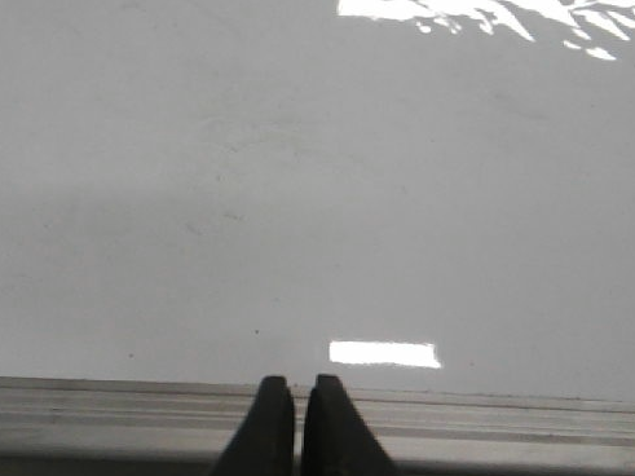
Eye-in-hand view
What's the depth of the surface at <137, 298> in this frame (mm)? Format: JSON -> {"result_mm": 179}
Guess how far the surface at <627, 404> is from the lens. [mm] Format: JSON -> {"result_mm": 180}
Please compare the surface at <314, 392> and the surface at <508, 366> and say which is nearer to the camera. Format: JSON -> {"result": "surface at <314, 392>"}
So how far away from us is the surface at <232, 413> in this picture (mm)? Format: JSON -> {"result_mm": 175}
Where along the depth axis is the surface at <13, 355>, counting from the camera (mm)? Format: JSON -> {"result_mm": 177}
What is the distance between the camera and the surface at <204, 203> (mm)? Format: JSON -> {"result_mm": 182}
